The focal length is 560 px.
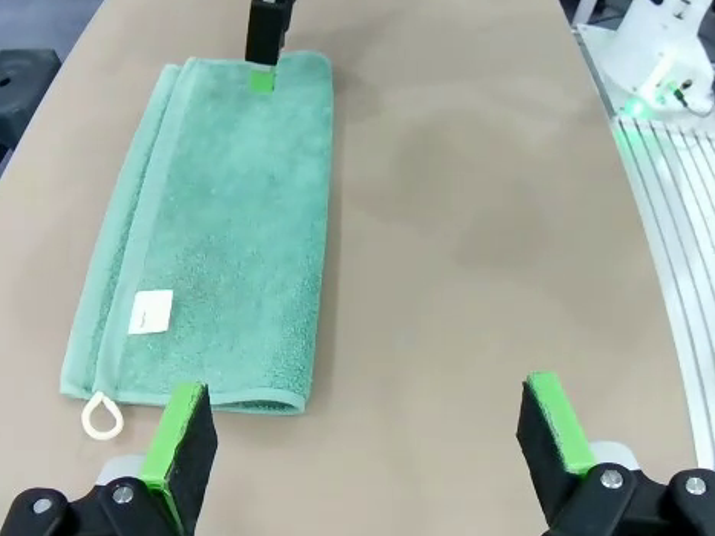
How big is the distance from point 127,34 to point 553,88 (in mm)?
483

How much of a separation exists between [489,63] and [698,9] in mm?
382

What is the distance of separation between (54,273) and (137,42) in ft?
0.984

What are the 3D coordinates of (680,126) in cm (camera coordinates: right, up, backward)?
(51.1, 21.9, -75.6)

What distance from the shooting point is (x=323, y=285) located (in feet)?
1.350

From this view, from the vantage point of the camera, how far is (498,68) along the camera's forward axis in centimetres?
56.8

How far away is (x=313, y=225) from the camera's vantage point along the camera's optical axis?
42.9cm

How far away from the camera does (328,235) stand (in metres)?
0.434

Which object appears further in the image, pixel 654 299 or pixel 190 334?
pixel 654 299

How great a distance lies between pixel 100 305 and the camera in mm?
384

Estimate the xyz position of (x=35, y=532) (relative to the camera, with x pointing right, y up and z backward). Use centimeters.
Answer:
(-5.6, -4.7, -7.9)

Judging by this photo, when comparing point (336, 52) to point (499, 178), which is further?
point (336, 52)

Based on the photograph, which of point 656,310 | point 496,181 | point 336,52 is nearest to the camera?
point 656,310

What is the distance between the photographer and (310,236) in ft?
1.391

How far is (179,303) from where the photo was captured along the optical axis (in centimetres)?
39.1

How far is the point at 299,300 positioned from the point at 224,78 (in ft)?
0.863

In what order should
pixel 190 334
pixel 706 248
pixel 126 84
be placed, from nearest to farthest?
pixel 190 334 < pixel 126 84 < pixel 706 248

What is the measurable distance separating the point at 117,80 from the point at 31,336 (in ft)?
0.944

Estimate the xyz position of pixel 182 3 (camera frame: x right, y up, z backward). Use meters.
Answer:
(-0.212, 0.316, -0.596)

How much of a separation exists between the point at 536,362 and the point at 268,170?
10.44 inches

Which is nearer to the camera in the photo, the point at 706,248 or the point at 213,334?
the point at 213,334

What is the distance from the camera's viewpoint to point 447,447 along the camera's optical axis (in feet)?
1.156

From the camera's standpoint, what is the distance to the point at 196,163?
1.510 ft
